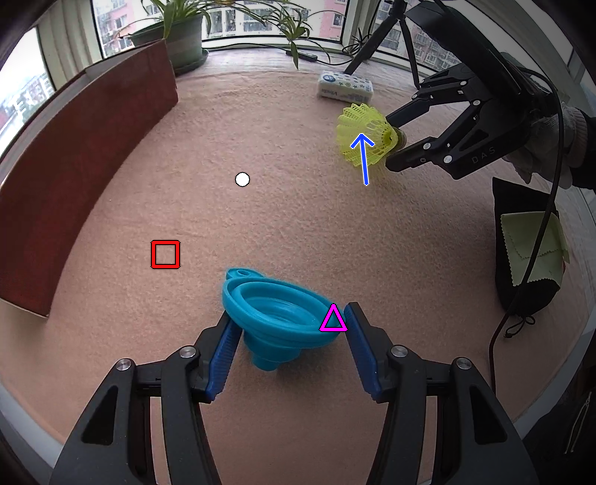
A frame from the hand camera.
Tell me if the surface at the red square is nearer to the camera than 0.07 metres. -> no
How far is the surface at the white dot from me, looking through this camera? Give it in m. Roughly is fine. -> 0.18 metres
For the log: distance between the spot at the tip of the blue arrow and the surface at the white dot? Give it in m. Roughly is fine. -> 0.11 metres
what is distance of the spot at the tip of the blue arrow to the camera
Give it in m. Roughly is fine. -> 0.19 metres
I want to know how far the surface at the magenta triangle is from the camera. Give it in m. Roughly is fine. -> 0.11 metres
